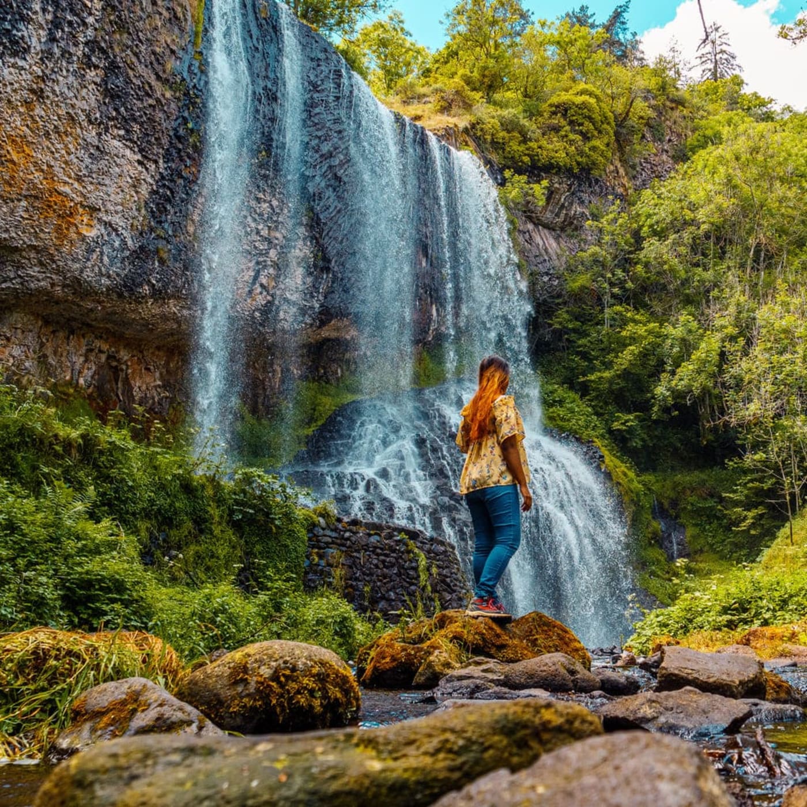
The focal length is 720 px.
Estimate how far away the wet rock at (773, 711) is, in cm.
378.5
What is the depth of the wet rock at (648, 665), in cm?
644.9
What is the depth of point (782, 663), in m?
6.441
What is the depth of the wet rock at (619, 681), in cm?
482.4
